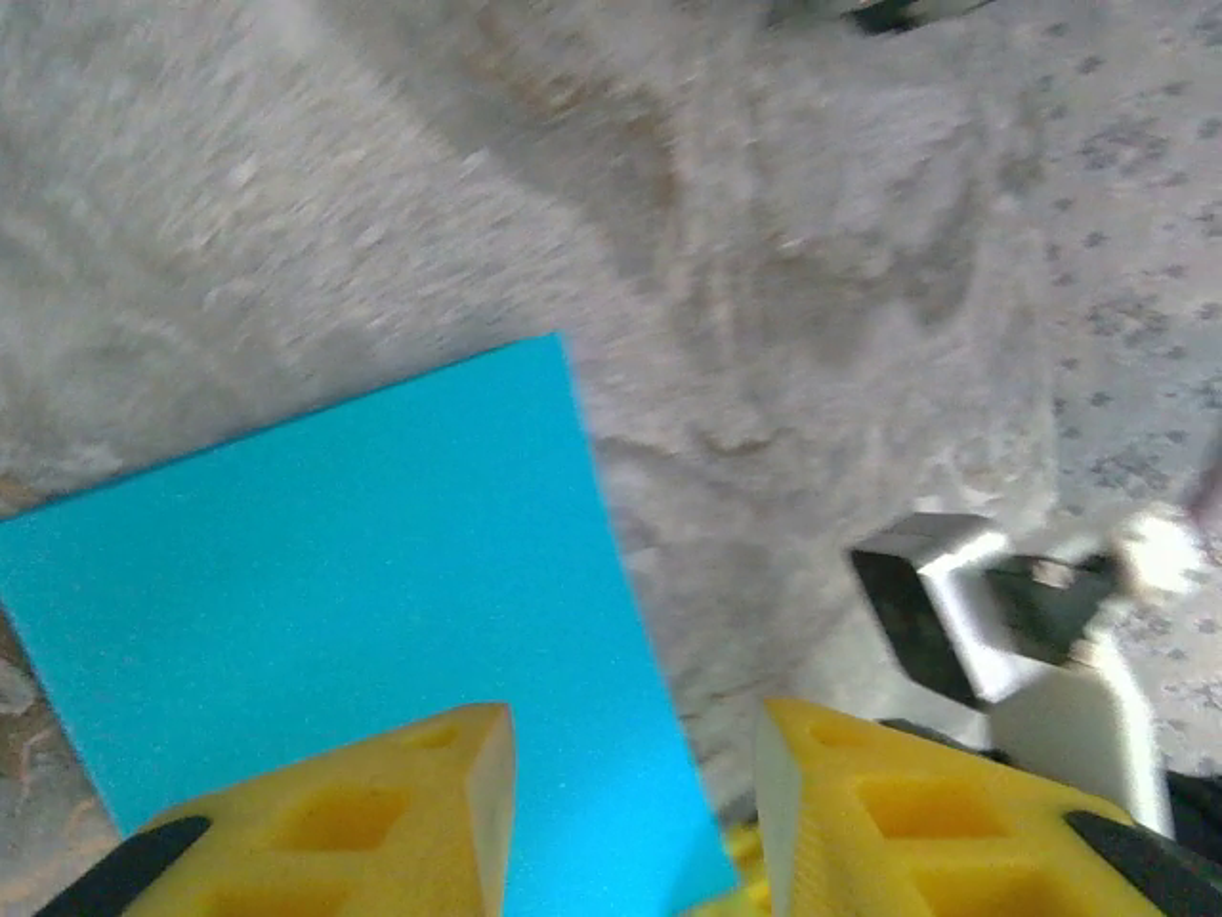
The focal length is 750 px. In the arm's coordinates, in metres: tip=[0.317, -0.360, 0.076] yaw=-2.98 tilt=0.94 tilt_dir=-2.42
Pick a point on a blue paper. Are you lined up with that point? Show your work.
Blue paper: pixel (379, 562)
Spot straight below the gripper: (385, 660)
Error right in the picture ≈ -0.001 m
Error up in the picture ≈ 0.017 m
Picture right, in the arm's axes = (cos(yaw), sin(yaw)) = (cos(-2.98), sin(-2.98)) = (-0.987, -0.161)
Picture up, in the arm's axes = (-sin(yaw), cos(yaw)) = (0.161, -0.987)
Move = error right × picture right + error up × picture up = -0.001 × (-0.987, -0.161) + 0.017 × (0.161, -0.987) = (0.004, -0.017) m
Target = tip + move = (0.317, -0.360) + (0.004, -0.017) = (0.321, -0.377) m
Length of the move = √(0.004² + (-0.017)²) = 0.017 m
Lined up (within 0.02 m)? 0.017 < 0.02, so yes
